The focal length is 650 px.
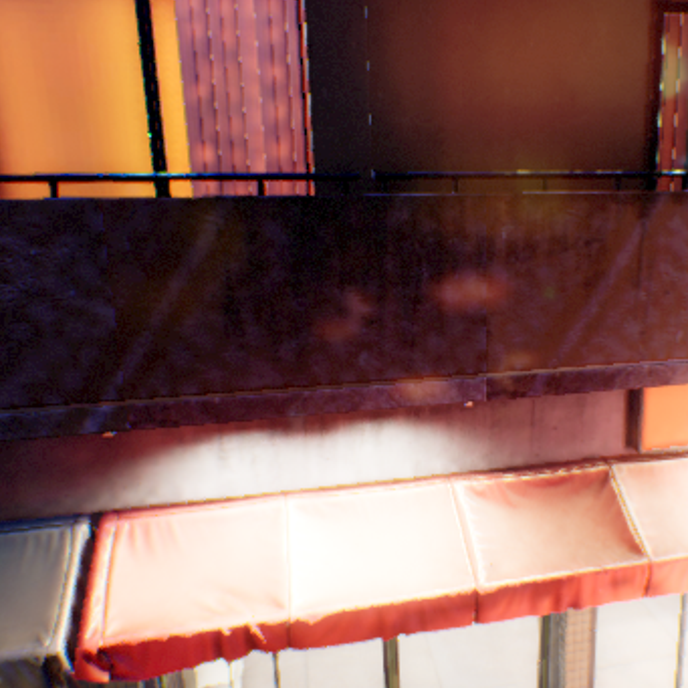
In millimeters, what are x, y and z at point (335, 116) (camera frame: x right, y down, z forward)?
(-29, -1633, 4699)

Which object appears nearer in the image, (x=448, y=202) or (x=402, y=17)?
(x=448, y=202)

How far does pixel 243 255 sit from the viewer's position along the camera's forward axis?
11.6 ft

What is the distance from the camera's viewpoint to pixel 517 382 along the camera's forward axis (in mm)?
3824

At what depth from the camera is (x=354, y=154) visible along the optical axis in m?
4.76

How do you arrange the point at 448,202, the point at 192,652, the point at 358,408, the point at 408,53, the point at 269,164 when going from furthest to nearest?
1. the point at 269,164
2. the point at 408,53
3. the point at 192,652
4. the point at 358,408
5. the point at 448,202

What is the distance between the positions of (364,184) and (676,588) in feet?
12.7

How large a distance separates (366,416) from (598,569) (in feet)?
6.72

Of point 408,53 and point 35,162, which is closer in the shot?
point 408,53

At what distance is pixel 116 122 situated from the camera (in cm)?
504

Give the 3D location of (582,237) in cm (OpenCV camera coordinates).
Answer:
(141, -63, 364)

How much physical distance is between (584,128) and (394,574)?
3.66 metres

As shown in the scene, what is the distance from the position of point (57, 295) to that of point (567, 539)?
381cm

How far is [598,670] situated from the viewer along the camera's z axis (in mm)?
7151

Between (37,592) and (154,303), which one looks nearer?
(154,303)

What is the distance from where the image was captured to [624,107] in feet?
15.8

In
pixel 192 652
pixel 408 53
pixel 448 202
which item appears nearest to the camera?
pixel 448 202

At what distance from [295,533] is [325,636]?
73 centimetres

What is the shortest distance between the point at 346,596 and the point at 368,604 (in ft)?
0.58

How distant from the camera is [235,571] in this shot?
470 cm

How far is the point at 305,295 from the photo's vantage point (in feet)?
11.8

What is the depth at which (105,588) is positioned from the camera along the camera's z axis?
14.9ft

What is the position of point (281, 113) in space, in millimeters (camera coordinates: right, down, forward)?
(-436, -1733, 5009)
